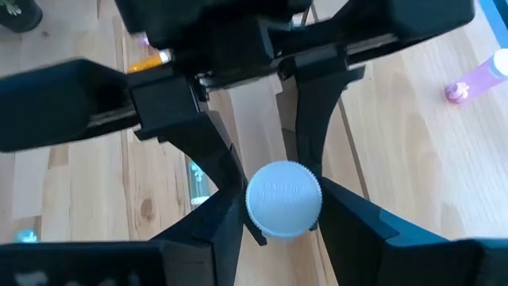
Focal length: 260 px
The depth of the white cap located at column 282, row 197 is 4 in.
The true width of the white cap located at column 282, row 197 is 1 in.
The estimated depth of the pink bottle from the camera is 9 in.
